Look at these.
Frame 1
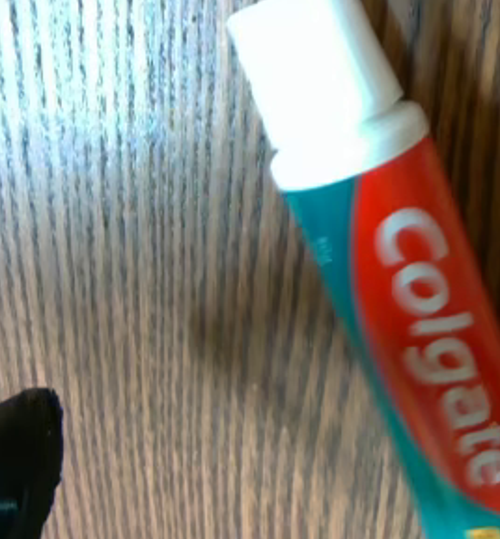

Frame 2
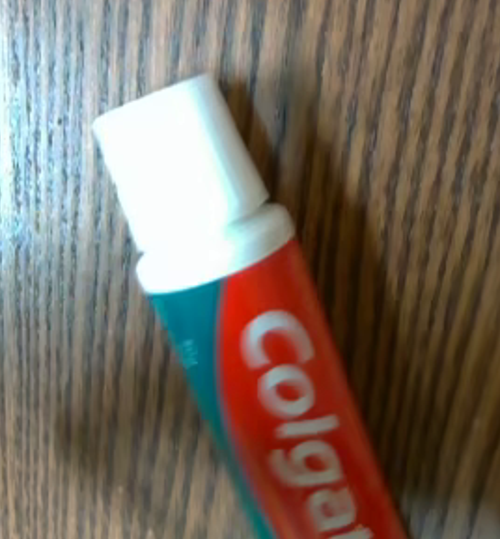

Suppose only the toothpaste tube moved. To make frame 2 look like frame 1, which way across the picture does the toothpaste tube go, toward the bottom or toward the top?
Toward the top.
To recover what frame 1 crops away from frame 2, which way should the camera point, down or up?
Up.
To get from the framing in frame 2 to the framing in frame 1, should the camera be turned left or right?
Left.
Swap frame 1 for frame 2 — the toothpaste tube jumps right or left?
Left.
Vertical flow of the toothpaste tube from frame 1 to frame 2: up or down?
Down.
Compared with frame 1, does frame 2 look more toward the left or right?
Right.
